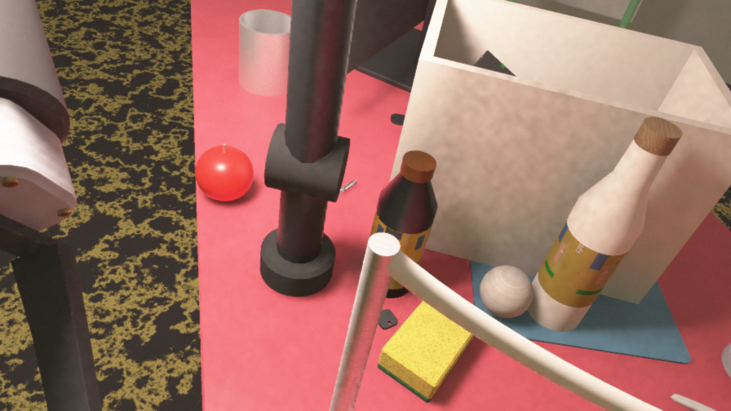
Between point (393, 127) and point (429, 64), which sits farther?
point (393, 127)

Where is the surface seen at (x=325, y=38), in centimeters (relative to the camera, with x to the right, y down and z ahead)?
(-2.7, -11.3, 37.1)

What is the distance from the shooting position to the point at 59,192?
20.4 centimetres

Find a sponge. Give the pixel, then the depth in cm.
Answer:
(424, 351), 48.4 cm

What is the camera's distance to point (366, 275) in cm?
24.2

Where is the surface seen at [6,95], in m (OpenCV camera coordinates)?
(-0.127, -0.039, 0.193)

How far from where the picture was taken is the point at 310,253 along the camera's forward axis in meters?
0.526

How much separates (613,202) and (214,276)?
37.7 centimetres

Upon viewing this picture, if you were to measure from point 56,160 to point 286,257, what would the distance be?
0.328 meters

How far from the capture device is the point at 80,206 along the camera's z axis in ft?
4.976

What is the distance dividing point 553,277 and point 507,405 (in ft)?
0.421

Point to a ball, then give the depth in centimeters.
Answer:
(506, 291), 52.9 centimeters

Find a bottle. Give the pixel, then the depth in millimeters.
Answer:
(408, 209), 487 millimeters

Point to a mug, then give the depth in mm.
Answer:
(263, 51), 764 mm

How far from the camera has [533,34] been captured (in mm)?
633

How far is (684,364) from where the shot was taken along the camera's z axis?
21.94 inches

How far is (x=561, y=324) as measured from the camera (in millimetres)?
553

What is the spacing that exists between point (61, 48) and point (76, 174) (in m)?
0.792

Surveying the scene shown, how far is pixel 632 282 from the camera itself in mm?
590

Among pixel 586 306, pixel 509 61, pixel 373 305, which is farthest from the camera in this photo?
pixel 509 61

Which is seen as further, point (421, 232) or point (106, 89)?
point (106, 89)
